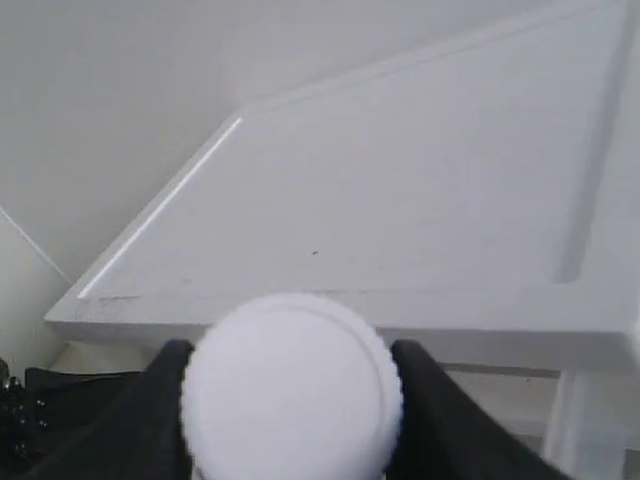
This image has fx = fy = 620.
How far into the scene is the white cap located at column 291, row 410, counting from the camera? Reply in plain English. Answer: Its depth is about 9.7 cm.
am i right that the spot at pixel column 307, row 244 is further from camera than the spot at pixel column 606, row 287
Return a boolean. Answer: True
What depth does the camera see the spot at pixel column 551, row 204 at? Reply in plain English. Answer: The camera is 22.5 cm from the spot at pixel column 551, row 204.
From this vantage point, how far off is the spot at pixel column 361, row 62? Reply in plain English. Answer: Estimated at 46.2 cm.
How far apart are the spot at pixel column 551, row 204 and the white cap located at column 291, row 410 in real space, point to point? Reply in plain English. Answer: Somewhere around 15.9 cm.
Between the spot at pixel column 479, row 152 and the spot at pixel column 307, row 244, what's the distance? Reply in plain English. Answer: My estimate is 9.0 cm.
